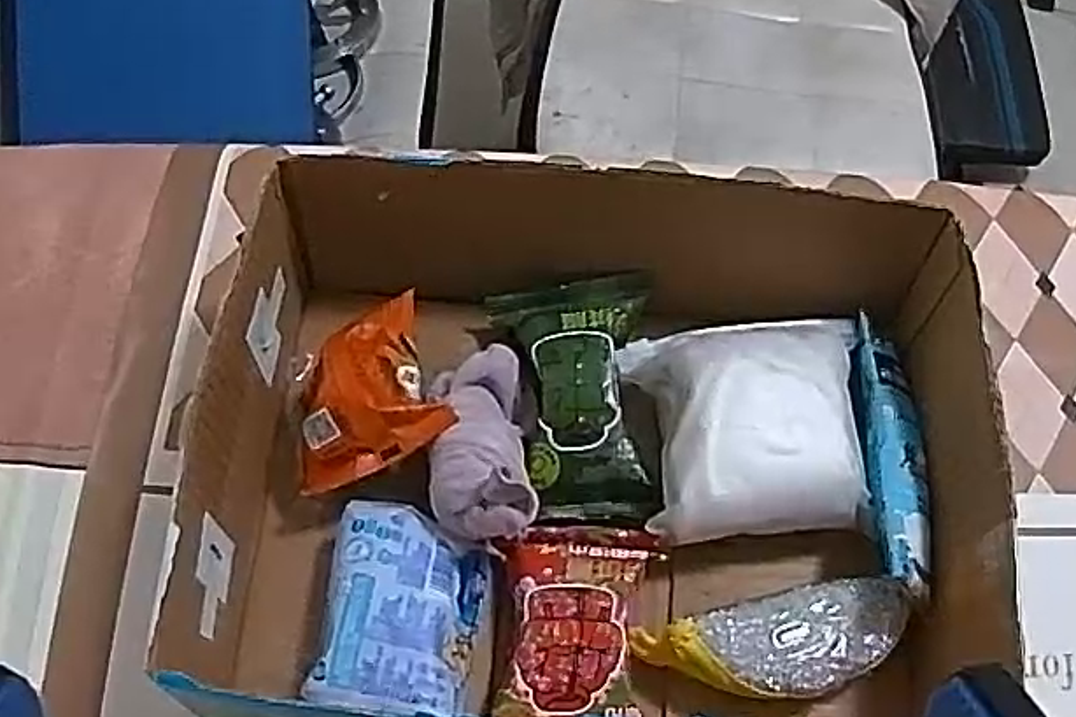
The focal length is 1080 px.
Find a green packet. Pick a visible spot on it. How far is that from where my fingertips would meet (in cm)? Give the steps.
Where the fingertips would meet: at (483, 636), depth ~ 13.1 cm
Green packet: at (563, 326), depth ~ 52.7 cm
Ahead = object depth - fingertip depth = 52.7 - 13.1 = 39.6 cm
Right of the fingertips ~ 3.9 cm
Down from the fingertips ~ -4.9 cm
Straight-line distance = sqrt(ahead**2 + right**2 + down**2) = sqrt(39.6**2 + 3.9**2 + (-4.9)**2) = 40.1 cm
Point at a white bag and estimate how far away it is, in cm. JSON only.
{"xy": [749, 397], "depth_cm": 48.8}
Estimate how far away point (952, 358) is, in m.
0.479
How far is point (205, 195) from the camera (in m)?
0.634
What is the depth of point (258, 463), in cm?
51.4
